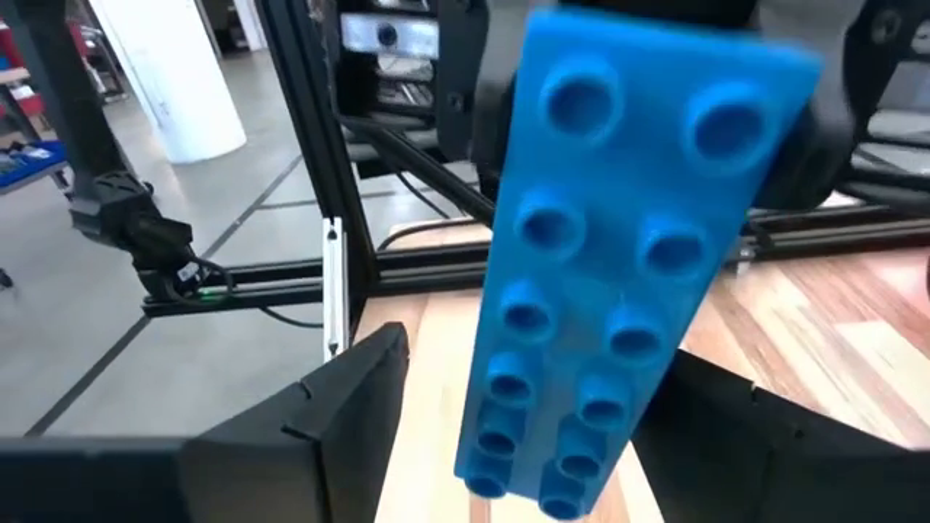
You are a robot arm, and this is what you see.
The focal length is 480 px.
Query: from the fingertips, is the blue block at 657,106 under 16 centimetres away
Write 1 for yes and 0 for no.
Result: 1
